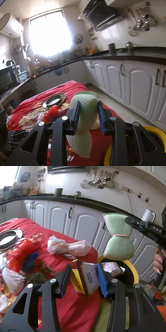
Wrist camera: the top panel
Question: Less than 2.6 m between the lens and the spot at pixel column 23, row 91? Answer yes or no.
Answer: yes

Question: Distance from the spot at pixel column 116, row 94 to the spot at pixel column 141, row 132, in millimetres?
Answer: Roughly 1073 mm in a straight line.

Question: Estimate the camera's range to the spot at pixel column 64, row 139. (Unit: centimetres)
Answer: The spot at pixel column 64, row 139 sits about 5.2 cm away.

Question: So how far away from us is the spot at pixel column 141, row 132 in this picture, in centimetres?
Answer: Roughly 4.6 cm.

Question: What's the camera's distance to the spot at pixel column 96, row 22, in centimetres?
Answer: Depth: 132.0 cm.

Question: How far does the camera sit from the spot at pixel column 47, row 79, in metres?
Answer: The camera is 1.651 m from the spot at pixel column 47, row 79.

